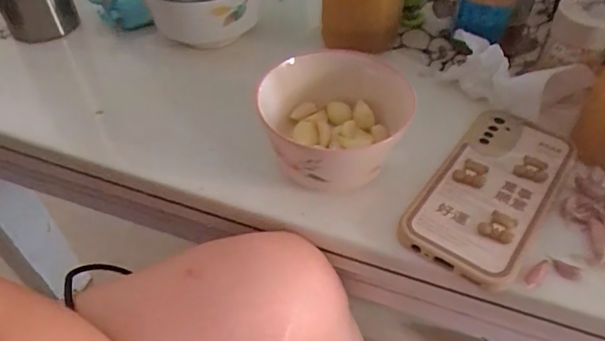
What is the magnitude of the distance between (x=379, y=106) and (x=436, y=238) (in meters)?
0.119

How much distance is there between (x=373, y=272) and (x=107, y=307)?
0.181m

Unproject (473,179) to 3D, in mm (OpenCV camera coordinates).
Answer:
(124, 7, 349)

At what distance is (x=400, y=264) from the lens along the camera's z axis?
1.086ft

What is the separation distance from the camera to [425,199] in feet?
1.117

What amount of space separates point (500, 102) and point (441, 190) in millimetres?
122

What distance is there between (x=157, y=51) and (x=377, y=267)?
1.049ft

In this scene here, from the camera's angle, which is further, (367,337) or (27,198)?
(367,337)

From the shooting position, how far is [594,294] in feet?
1.008

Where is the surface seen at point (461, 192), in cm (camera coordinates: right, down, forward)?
(11.4, 1.5, 34.3)

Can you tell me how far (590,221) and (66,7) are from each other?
53.3cm

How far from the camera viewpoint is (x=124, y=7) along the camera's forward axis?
1.638 ft

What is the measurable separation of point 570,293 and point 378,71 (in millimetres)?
202

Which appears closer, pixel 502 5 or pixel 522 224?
pixel 522 224

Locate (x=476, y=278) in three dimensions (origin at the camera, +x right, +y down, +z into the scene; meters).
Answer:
(0.109, 0.068, 0.302)

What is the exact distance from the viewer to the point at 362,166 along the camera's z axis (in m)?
0.331

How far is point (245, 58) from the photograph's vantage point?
20.73 inches

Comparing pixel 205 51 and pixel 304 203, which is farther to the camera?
pixel 205 51

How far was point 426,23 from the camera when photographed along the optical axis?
534 mm

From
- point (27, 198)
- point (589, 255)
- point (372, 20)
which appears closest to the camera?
point (589, 255)

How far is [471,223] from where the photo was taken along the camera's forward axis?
327 mm

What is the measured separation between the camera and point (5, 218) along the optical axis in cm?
68.3

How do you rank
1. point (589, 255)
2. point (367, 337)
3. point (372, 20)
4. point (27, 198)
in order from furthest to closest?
point (367, 337) → point (27, 198) → point (372, 20) → point (589, 255)
